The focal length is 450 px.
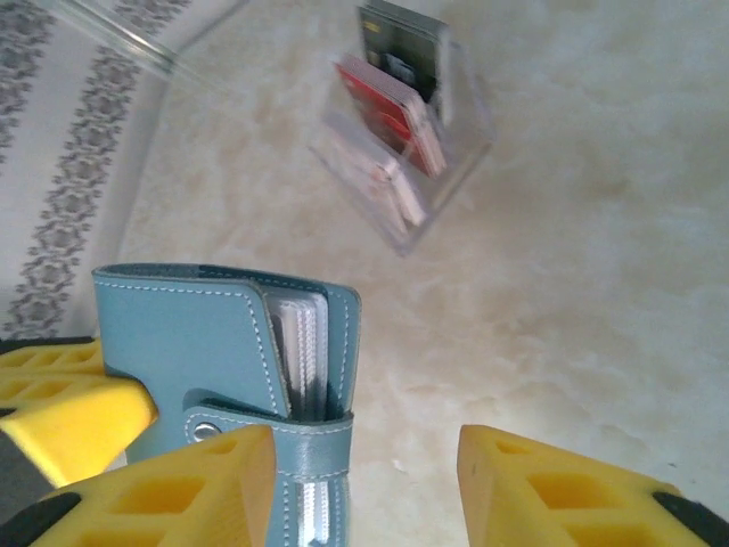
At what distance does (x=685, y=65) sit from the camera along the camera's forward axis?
0.704 feet

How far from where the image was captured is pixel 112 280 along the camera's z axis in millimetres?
134

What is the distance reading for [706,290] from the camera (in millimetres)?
186

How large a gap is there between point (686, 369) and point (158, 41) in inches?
35.32

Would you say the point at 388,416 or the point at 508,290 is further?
the point at 388,416

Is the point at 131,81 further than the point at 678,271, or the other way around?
the point at 131,81

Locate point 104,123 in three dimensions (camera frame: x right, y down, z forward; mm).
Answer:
(-445, -264, 758)

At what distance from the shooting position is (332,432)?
0.440ft

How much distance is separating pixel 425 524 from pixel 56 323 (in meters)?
0.71

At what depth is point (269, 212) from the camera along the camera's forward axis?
17.14 inches

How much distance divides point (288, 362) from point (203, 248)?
418 millimetres

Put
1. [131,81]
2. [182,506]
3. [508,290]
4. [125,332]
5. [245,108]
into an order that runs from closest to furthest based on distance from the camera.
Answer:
[182,506] < [125,332] < [508,290] < [245,108] < [131,81]

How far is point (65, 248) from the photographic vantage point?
719mm

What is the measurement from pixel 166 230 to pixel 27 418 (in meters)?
0.51

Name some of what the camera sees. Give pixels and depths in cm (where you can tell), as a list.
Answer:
- clear box (406,131)
- card holder (194,336): 13.1 cm

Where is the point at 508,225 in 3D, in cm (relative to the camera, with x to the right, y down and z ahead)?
(8.3, -3.1, 25.7)

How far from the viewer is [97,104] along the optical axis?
0.75 metres

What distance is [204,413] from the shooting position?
136mm
